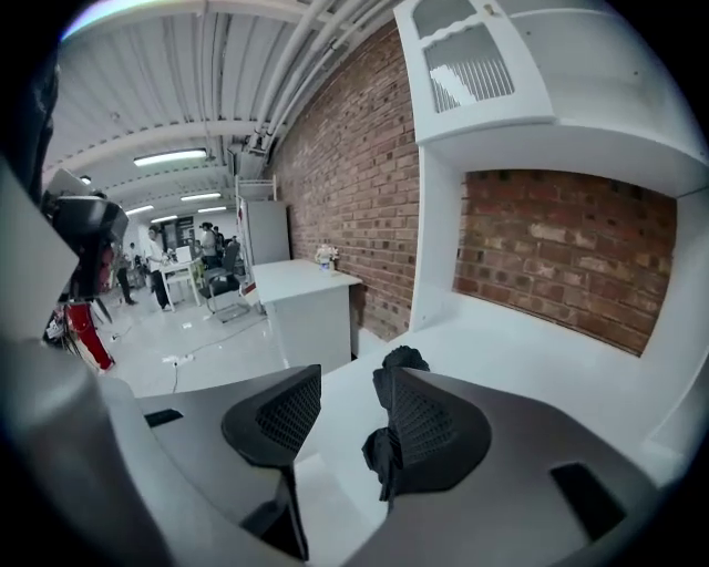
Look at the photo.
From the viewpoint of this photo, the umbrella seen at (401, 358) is 0.9 ft away.
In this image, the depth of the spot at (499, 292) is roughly 1.6 ft.
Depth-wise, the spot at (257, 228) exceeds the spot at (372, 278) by 2.6 ft.
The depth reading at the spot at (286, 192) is 6.9 ft.
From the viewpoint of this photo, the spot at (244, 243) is 6.5 ft away.
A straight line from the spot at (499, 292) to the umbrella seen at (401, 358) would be 1.6 ft long.
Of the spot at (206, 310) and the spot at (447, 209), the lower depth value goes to the spot at (447, 209).
